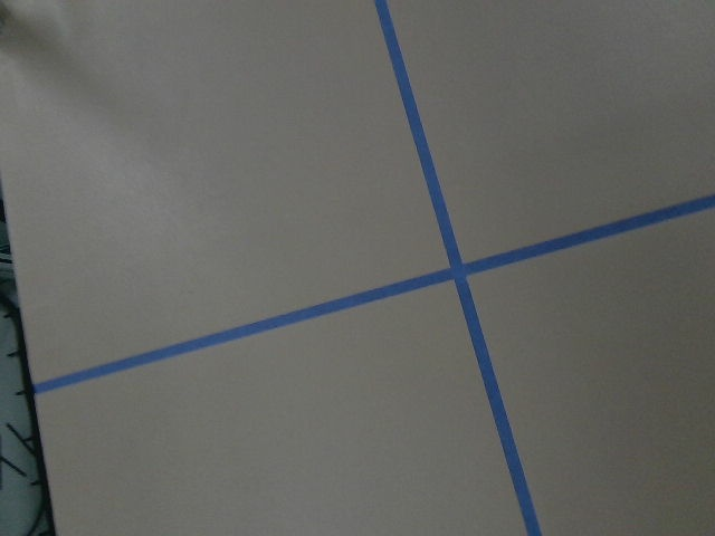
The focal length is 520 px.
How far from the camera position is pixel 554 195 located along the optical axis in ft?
1.353

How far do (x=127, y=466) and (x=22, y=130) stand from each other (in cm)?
34.0

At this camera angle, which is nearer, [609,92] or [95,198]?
[609,92]

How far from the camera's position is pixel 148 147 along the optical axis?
482 mm

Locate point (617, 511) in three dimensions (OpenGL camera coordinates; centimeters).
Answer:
(19.1, -17.8, -38.2)

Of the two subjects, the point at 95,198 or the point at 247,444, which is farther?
the point at 95,198

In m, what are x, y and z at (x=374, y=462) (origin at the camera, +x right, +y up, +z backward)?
(0.013, -0.154, -0.417)

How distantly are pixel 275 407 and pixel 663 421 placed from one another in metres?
0.300

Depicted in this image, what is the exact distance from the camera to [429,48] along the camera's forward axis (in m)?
0.443

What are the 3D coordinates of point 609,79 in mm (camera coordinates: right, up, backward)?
(200, 153, -414)

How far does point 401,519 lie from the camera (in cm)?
40.9

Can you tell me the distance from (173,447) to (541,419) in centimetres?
30.6

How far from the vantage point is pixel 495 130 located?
426mm

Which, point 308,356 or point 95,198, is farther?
point 95,198

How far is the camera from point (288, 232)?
0.449 metres

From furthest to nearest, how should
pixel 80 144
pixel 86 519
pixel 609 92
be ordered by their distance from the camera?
pixel 80 144
pixel 86 519
pixel 609 92

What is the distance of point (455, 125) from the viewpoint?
432 mm

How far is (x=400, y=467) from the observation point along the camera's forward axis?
0.413 m

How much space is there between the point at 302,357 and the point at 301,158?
6.80 inches

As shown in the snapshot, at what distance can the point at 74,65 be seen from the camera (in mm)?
506

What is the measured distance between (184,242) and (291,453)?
0.676ft

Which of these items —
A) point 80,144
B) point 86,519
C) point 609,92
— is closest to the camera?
point 609,92
